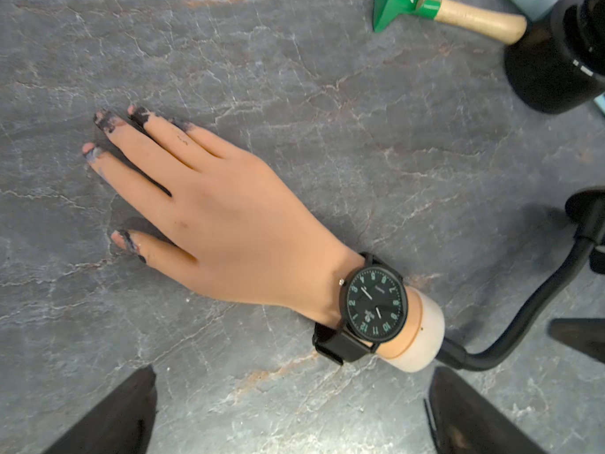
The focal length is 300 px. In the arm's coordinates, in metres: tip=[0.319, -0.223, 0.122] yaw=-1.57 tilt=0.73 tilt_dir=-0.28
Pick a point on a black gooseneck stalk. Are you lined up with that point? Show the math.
Black gooseneck stalk: at (538, 304)
Going straight down, the gripper lands at: (246, 336)
Offset right in the image ≈ 0.210 m
Offset up in the image ≈ 0.018 m
Image right, in the arm's axes = (cos(yaw), sin(yaw)) = (cos(-1.57), sin(-1.57)) = (0.001, -1.000)
Image up, in the arm's axes = (-sin(yaw), cos(yaw)) = (1.000, 0.001)
Move = offset right × image right + offset up × image up = 0.210 × (0.001, -1.000) + 0.018 × (1.000, 0.001) = (0.018, -0.210) m
New position = tip + move = (0.319, -0.223) + (0.018, -0.210) = (0.337, -0.433) m
Distance to move = √(0.018² + (-0.210)²) = 0.211 m
Lined up (within 0.02 m)? 0.211 ≥ 0.02, so no
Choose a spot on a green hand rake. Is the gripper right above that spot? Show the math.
Green hand rake: at (409, 5)
Going straight down, the gripper lands at: (246, 336)
Offset right in the image ≈ 0.142 m
Offset up in the image ≈ 0.271 m
Image right, in the arm's axes = (cos(yaw), sin(yaw)) = (cos(-1.57), sin(-1.57)) = (0.001, -1.000)
Image up, in the arm's axes = (-sin(yaw), cos(yaw)) = (1.000, 0.001)
Move = offset right × image right + offset up × image up = 0.142 × (0.001, -1.000) + 0.271 × (1.000, 0.001) = (0.271, -0.142) m
New position = tip + move = (0.319, -0.223) + (0.271, -0.142) = (0.590, -0.365) m
Distance to move = √(0.271² + (-0.142)²) = 0.306 m
Lined up (within 0.02 m)? 0.306 ≥ 0.02, so no
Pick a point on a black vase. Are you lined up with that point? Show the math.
Black vase: at (593, 47)
Going straight down, the gripper lands at: (246, 336)
Offset right in the image ≈ 0.273 m
Offset up in the image ≈ 0.212 m
Image right, in the arm's axes = (cos(yaw), sin(yaw)) = (cos(-1.57), sin(-1.57)) = (0.001, -1.000)
Image up, in the arm's axes = (-sin(yaw), cos(yaw)) = (1.000, 0.001)
Move = offset right × image right + offset up × image up = 0.273 × (0.001, -1.000) + 0.212 × (1.000, 0.001) = (0.212, -0.273) m
New position = tip + move = (0.319, -0.223) + (0.212, -0.273) = (0.531, -0.496) m
Distance to move = √(0.212² + (-0.273)²) = 0.346 m
Lined up (within 0.02 m)? 0.346 ≥ 0.02, so no
